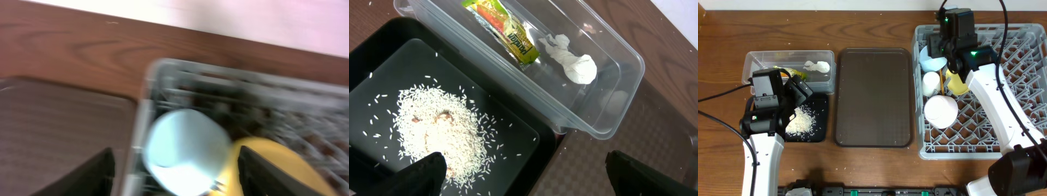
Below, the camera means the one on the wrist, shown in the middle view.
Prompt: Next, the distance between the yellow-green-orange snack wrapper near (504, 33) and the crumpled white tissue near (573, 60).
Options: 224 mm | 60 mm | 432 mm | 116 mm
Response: 116 mm

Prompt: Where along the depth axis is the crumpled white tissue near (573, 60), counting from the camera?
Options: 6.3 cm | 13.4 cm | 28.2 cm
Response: 28.2 cm

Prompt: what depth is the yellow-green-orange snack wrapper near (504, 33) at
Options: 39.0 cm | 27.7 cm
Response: 27.7 cm

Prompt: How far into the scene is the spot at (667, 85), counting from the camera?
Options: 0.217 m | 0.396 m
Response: 0.396 m

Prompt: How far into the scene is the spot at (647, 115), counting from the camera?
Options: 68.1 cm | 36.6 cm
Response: 36.6 cm

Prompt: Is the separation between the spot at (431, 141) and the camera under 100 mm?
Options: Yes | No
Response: No

